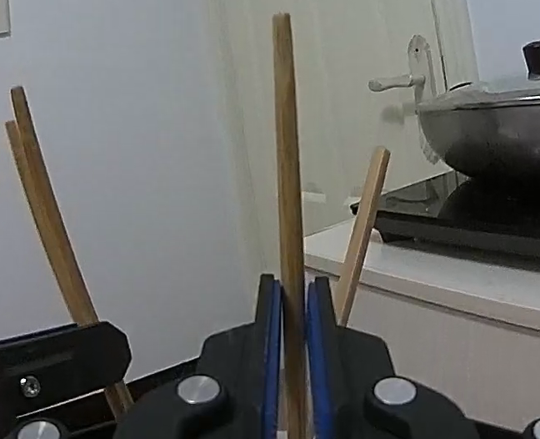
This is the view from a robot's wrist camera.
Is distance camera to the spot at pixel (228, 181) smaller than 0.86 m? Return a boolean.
false
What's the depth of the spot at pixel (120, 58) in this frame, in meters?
It's roughly 1.48 m from the lens.
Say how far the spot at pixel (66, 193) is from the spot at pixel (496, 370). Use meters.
I'd say 1.34 m.
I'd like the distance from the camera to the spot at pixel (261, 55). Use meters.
I'd estimate 1.42 m.
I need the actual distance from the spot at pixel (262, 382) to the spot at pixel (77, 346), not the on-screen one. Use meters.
Roughly 0.07 m in a straight line.
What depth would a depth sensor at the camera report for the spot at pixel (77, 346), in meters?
About 0.13 m from the camera.
